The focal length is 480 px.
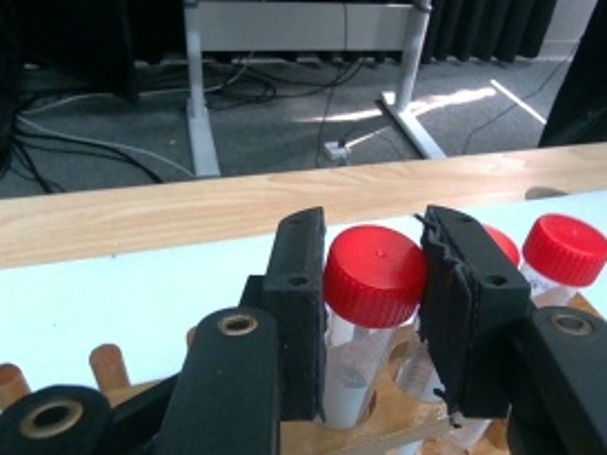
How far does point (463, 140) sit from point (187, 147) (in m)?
0.94

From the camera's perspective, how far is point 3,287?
0.881 ft

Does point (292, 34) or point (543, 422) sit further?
point (292, 34)

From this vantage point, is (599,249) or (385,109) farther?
(385,109)

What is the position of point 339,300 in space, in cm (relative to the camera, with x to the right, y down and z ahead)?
(0.7, 1.5, 9.7)

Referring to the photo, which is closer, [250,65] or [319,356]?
[319,356]

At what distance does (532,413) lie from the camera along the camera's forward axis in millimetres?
68

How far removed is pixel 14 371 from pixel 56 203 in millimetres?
231

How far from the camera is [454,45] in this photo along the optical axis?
217.4 centimetres

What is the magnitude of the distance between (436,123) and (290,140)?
56.8 cm

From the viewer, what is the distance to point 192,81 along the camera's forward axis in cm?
151.8

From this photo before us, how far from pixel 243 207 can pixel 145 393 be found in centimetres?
30.2

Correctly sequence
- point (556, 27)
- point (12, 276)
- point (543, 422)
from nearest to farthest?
point (543, 422) < point (12, 276) < point (556, 27)

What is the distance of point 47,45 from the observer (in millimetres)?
1591

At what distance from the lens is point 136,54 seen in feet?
6.16

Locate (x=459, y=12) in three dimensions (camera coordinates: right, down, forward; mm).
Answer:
(678, -938, 2062)

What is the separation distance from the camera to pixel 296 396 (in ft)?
0.26

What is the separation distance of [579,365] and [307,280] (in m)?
0.04

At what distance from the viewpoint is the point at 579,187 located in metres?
0.43

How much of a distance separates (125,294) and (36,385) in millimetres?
62

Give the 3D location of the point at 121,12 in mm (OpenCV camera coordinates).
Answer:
(-484, -576, 1310)

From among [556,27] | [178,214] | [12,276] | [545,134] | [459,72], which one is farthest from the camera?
[556,27]

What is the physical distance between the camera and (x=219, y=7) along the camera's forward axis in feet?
4.74
